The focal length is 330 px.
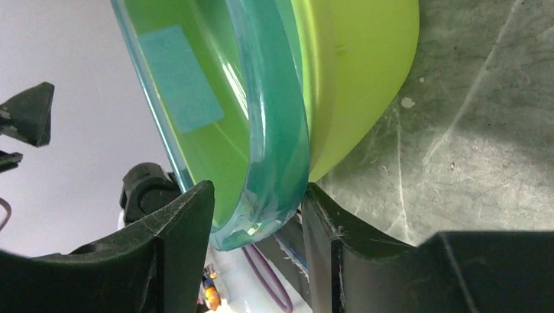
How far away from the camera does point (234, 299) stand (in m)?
0.80

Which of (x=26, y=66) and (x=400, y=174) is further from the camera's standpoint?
(x=26, y=66)

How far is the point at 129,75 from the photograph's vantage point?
0.65 meters

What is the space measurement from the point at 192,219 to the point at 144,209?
0.34 m

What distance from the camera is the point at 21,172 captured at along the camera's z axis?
612mm

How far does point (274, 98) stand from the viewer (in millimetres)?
100

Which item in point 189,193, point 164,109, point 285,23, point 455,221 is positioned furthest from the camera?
point 164,109

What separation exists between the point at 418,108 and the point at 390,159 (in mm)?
39

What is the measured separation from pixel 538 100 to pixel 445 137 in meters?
0.04

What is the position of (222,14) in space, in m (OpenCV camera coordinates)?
(-0.052, -0.136, 0.312)

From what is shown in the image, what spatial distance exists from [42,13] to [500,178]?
0.69 metres

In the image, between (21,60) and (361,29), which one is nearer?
(361,29)

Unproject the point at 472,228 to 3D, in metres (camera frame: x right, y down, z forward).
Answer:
(0.094, 0.035, 0.161)

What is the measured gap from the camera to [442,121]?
6.16 inches

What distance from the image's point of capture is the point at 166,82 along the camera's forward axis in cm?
32.6

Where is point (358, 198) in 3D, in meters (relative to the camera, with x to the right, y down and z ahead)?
(0.057, 0.030, 0.234)

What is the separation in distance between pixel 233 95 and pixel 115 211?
1.789ft

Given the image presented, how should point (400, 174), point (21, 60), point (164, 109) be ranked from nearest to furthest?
point (400, 174) → point (164, 109) → point (21, 60)

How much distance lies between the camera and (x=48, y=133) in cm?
38.2

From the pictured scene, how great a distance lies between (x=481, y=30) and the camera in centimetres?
12.9

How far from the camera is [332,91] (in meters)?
0.11

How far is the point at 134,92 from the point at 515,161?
2.198ft

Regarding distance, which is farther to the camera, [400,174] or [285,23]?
[400,174]
